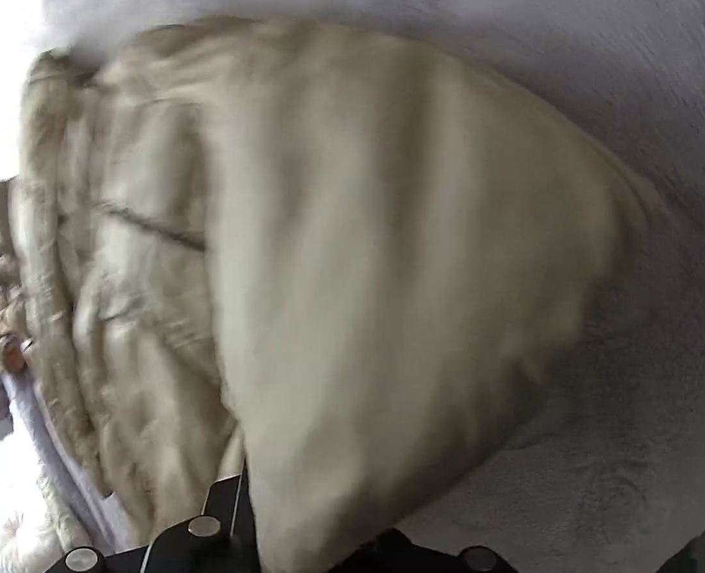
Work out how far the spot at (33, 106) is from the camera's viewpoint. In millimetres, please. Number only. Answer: 236
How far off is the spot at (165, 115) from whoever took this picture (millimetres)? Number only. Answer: 126
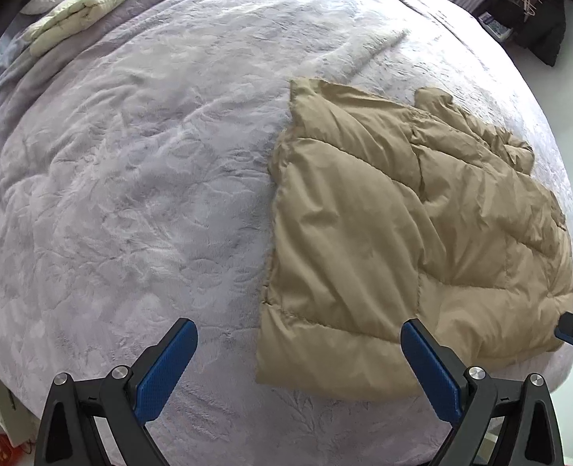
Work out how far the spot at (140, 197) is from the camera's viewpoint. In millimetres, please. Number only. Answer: 205
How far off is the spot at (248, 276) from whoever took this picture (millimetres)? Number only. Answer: 199
